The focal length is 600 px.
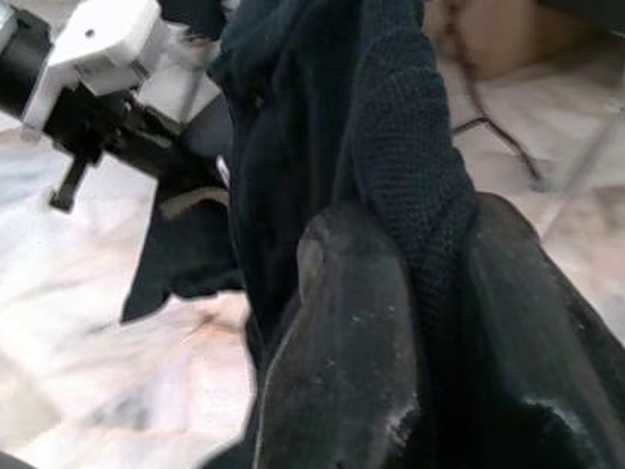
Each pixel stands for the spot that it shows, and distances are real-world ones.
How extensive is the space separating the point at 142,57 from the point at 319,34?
0.523 ft

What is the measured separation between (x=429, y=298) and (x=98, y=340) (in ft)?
3.638

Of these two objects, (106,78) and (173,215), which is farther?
(173,215)

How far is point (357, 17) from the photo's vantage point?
0.110 meters

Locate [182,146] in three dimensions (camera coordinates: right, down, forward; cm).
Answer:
(-6.8, -4.6, 32.1)

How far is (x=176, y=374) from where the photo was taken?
1016 millimetres

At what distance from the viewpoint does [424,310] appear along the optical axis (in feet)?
0.229

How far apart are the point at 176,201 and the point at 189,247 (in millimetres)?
26

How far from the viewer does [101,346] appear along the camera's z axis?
1.079m

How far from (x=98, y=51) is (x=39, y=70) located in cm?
5.7

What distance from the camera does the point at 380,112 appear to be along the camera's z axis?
0.288 ft

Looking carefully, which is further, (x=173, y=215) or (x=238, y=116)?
(x=173, y=215)

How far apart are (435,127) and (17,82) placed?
270 millimetres

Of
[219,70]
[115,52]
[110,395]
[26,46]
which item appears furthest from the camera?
[110,395]

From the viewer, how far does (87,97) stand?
0.281m

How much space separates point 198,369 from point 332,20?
96.8cm

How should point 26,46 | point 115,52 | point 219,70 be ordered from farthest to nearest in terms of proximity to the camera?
point 26,46
point 115,52
point 219,70

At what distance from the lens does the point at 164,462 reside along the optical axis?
89.6 centimetres

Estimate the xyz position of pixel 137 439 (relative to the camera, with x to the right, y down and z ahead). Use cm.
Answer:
(-27.0, 32.0, 92.8)

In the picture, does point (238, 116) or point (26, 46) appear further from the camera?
point (26, 46)

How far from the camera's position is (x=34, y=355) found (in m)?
1.075

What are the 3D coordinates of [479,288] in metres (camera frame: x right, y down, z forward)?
(0.019, 0.006, 0.065)

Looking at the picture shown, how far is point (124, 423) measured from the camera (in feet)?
3.126
